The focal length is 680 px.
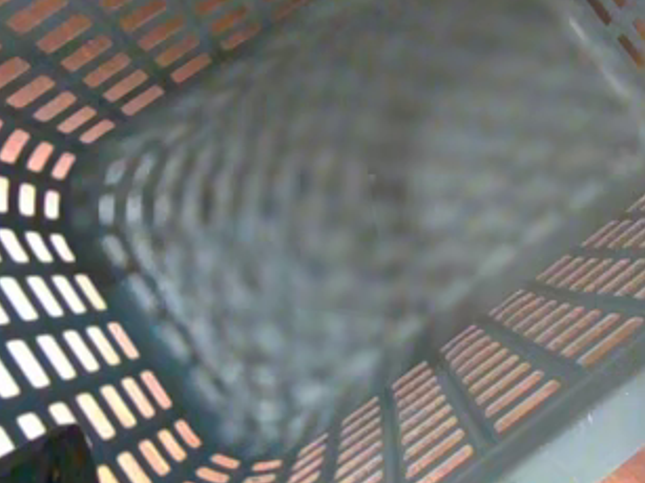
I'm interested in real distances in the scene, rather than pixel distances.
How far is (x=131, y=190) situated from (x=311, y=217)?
0.118 m

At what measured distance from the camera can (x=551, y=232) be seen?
433 millimetres

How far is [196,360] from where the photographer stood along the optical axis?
0.455 meters

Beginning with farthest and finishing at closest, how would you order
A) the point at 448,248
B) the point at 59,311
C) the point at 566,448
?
1. the point at 448,248
2. the point at 59,311
3. the point at 566,448

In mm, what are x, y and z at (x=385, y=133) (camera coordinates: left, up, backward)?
(-43, 72, -451)

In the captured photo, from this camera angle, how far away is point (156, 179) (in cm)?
46.6

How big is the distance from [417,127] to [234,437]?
0.231 metres

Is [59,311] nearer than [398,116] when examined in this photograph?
Yes

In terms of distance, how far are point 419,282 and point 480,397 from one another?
0.178 metres

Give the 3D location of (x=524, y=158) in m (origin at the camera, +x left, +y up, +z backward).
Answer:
(-0.134, 0.055, -0.439)

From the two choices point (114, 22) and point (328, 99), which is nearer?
point (114, 22)

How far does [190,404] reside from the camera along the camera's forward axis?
0.450 m

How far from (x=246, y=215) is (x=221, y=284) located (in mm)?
47

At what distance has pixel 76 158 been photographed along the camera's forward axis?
458mm

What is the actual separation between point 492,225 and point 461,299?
0.053 metres

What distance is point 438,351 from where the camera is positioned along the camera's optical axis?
430 mm

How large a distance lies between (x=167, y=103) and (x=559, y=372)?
0.325 meters

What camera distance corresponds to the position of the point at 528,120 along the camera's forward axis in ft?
1.445

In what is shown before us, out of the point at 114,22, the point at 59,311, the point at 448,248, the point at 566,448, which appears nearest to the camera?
the point at 566,448

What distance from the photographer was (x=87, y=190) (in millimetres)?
466

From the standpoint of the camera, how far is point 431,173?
17.56 inches

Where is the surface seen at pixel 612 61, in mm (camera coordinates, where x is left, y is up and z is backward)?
(-195, 122, -432)

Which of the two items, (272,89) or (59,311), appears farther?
(272,89)
